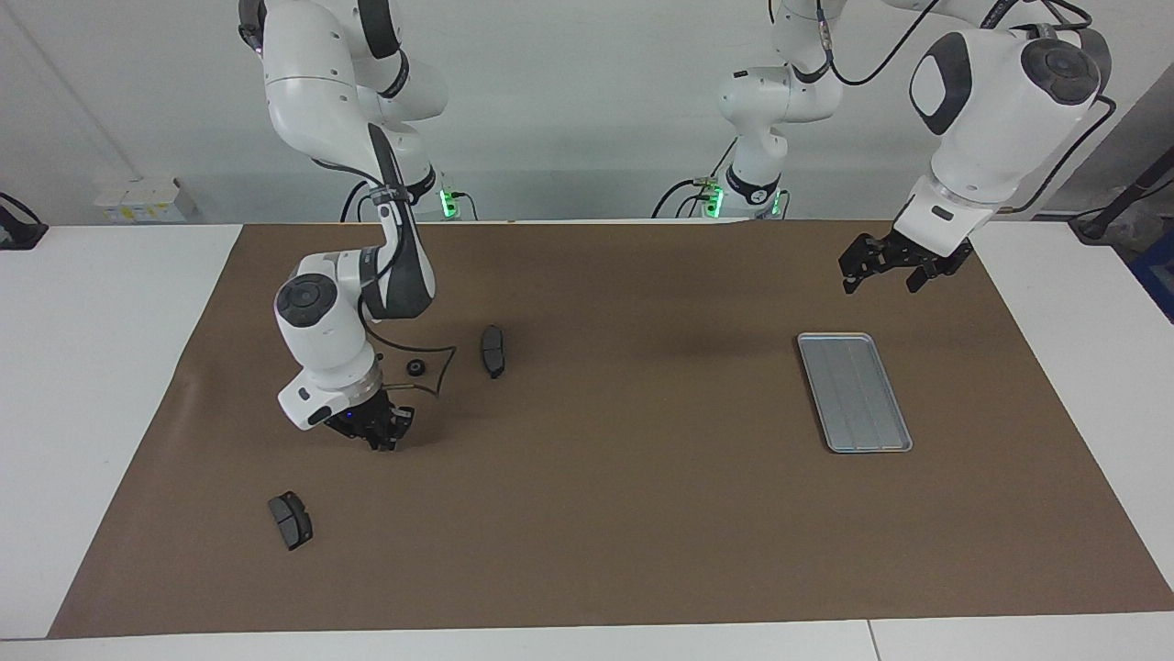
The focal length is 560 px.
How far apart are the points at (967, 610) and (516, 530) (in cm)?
65.9
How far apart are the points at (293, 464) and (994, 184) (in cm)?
101.2
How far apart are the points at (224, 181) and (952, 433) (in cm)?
213.5
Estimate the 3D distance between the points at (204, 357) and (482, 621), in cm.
69.6
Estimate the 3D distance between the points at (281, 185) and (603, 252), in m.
1.318
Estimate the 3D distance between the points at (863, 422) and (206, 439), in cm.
110.1
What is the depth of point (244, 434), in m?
0.938
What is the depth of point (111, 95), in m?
1.605
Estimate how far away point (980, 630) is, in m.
0.791
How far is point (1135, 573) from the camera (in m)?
0.842
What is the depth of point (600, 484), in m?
0.901
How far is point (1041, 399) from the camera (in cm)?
101.2
